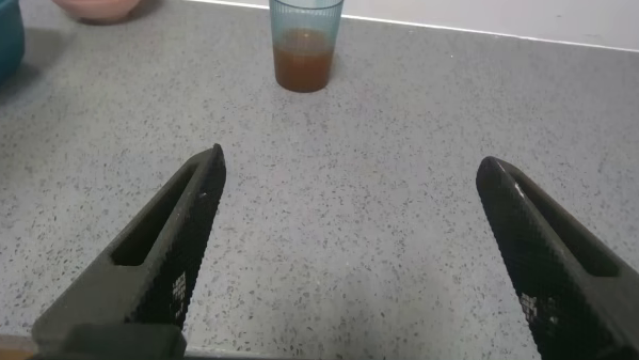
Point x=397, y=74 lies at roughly 491 millimetres from the camera.
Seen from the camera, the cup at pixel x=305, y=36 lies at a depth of 381 millimetres.
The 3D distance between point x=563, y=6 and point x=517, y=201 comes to 669 millimetres.
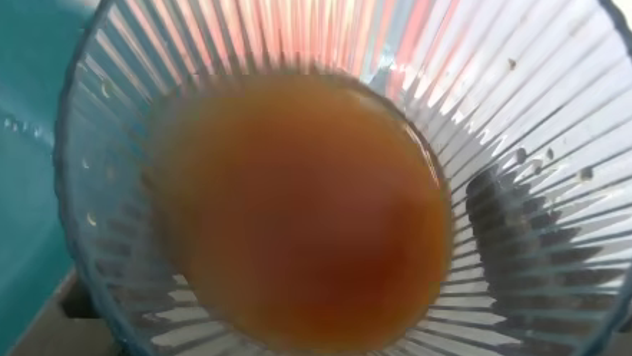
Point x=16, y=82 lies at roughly 241 millimetres from the camera.
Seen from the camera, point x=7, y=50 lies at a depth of 237 millimetres.
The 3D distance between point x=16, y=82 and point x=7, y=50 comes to 16 millimetres.
